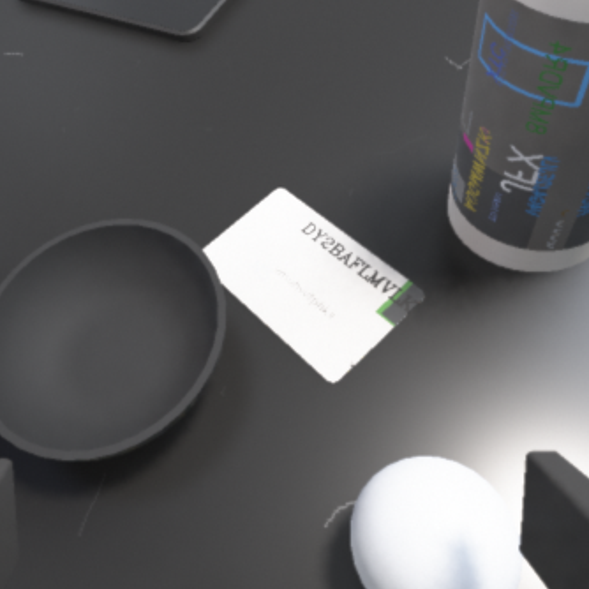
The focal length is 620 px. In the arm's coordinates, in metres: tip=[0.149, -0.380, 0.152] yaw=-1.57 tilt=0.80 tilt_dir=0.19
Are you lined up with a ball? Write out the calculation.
Ball: pixel (436, 547)
Where the gripper would land if lowered straight down: (306, 568)
Gap right in the picture ~ 0.037 m
Gap up in the picture ~ -0.003 m
Picture right, in the arm's axes = (cos(yaw), sin(yaw)) = (cos(-1.57), sin(-1.57)) = (0.001, -1.000)
Picture up, in the arm's axes = (-sin(yaw), cos(yaw)) = (1.000, 0.001)
Move = gap right * picture right + gap up * picture up = 0.037 * (0.001, -1.000) + (-0.003) * (1.000, 0.001) = (-0.003, -0.037) m
Goal = tip + move = (0.149, -0.380) + (-0.003, -0.037) = (0.146, -0.417) m
Distance to move = sqrt((-0.003)**2 + (-0.037)**2) = 0.037 m
Lined up (within 0.02 m)? 0.037 >= 0.02, so no
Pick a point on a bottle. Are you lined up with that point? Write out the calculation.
Bottle: pixel (588, 6)
Where the gripper would land if lowered straight down: (306, 568)
Gap right in the picture ~ 0.090 m
Gap up in the picture ~ 0.105 m
Picture right, in the arm's axes = (cos(yaw), sin(yaw)) = (cos(-1.57), sin(-1.57)) = (0.001, -1.000)
Picture up, in the arm's axes = (-sin(yaw), cos(yaw)) = (1.000, 0.001)
Move = gap right * picture right + gap up * picture up = 0.090 * (0.001, -1.000) + 0.105 * (1.000, 0.001) = (0.105, -0.090) m
Goal = tip + move = (0.149, -0.380) + (0.105, -0.090) = (0.254, -0.470) m
Distance to move = sqrt(0.105**2 + (-0.090)**2) = 0.138 m
Lined up (within 0.02 m)? 0.138 >= 0.02, so no
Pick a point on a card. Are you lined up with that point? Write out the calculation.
Card: pixel (311, 283)
Where the gripper would land if lowered straight down: (306, 568)
Gap right in the picture ~ 0.012 m
Gap up in the picture ~ 0.107 m
Picture right, in the arm's axes = (cos(yaw), sin(yaw)) = (cos(-1.57), sin(-1.57)) = (0.001, -1.000)
Picture up, in the arm's axes = (-sin(yaw), cos(yaw)) = (1.000, 0.001)
Move = gap right * picture right + gap up * picture up = 0.012 * (0.001, -1.000) + 0.107 * (1.000, 0.001) = (0.107, -0.012) m
Goal = tip + move = (0.149, -0.380) + (0.107, -0.012) = (0.256, -0.392) m
Distance to move = sqrt(0.107**2 + (-0.012)**2) = 0.108 m
Lined up (within 0.02 m)? 0.108 >= 0.02, so no
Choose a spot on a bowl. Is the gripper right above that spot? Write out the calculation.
Bowl: pixel (99, 341)
Where the gripper would land if lowered straight down: (306, 568)
Gap right in the picture ~ -0.079 m
Gap up in the picture ~ 0.089 m
Picture right, in the arm's axes = (cos(yaw), sin(yaw)) = (cos(-1.57), sin(-1.57)) = (0.001, -1.000)
Picture up, in the arm's axes = (-sin(yaw), cos(yaw)) = (1.000, 0.001)
Move = gap right * picture right + gap up * picture up = -0.079 * (0.001, -1.000) + 0.089 * (1.000, 0.001) = (0.089, 0.079) m
Goal = tip + move = (0.149, -0.380) + (0.089, 0.079) = (0.238, -0.301) m
Distance to move = sqrt(0.089**2 + 0.079**2) = 0.119 m
Lined up (within 0.02 m)? 0.119 >= 0.02, so no
